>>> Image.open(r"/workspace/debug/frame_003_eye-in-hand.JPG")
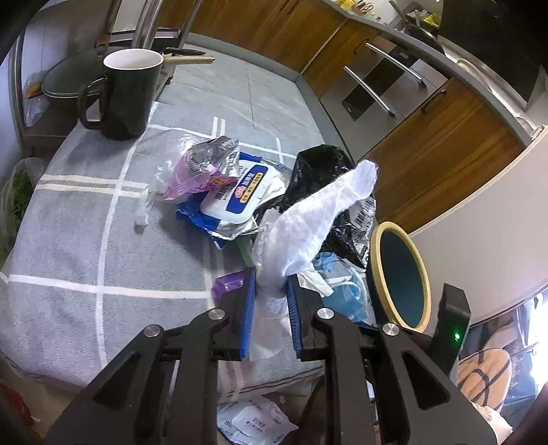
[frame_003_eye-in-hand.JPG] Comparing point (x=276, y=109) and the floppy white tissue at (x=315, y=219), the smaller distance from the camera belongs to the floppy white tissue at (x=315, y=219).
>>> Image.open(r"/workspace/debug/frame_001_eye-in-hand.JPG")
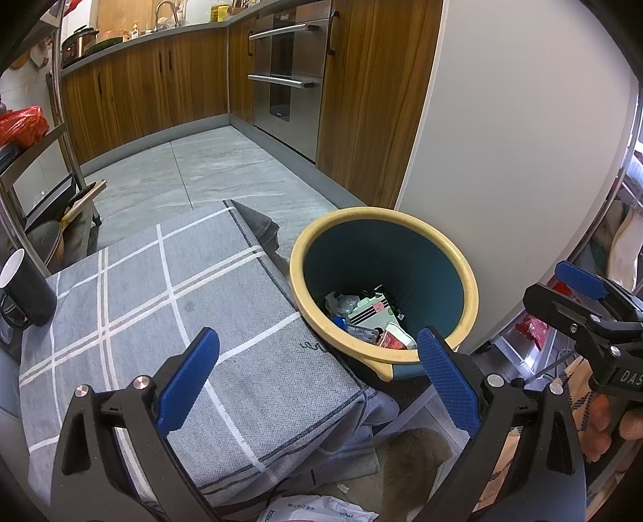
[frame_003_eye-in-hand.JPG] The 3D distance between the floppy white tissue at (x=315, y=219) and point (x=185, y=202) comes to 161mm.
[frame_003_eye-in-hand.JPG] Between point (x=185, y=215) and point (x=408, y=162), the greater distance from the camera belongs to point (x=408, y=162).
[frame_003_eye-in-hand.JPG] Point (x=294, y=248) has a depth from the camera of 96mm.
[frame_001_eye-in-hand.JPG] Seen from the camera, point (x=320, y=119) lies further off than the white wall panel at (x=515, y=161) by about 460mm.
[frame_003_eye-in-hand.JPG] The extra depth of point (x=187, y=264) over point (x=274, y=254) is 104mm.
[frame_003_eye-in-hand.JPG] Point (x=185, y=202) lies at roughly 208mm from the camera.
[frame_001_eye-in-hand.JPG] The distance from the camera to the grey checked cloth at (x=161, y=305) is 274mm.
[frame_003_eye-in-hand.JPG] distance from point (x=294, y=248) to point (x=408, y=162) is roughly 759mm
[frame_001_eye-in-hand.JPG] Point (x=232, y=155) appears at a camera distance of 1096mm.
